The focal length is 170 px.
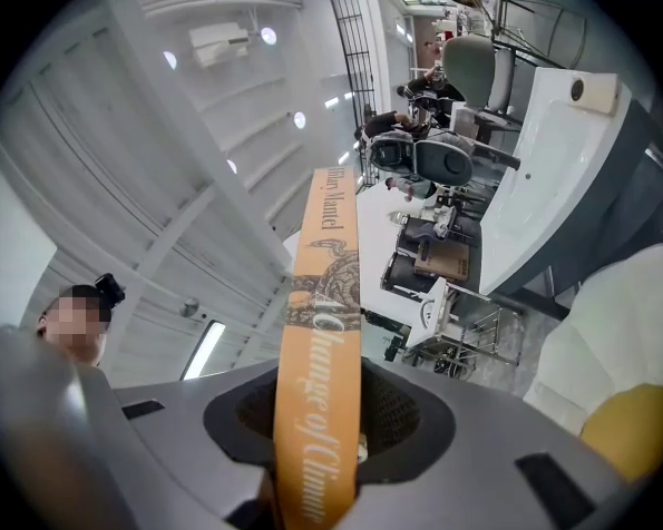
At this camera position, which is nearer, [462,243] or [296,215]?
[462,243]

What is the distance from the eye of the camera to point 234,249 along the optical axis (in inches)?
73.15

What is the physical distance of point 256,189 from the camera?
17.781ft

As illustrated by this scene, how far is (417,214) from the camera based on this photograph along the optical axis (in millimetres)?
3647

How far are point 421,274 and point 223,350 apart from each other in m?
3.060

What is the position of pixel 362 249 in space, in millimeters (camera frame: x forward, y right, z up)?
(3290, 618, 301)

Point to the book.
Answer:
[321, 323]

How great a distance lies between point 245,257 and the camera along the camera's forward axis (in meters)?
2.051

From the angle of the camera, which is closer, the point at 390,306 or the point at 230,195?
the point at 230,195

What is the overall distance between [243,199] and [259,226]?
1.185 feet

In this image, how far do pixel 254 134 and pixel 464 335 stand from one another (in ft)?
23.041

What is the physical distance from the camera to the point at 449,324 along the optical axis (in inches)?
63.67

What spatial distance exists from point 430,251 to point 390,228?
1.537 meters

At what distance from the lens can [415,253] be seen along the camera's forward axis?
8.567 feet

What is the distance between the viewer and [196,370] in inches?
53.34

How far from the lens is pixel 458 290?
1.170 metres

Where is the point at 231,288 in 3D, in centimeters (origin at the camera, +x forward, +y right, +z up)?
(197.0, -130.2, -29.8)

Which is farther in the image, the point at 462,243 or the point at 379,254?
the point at 379,254
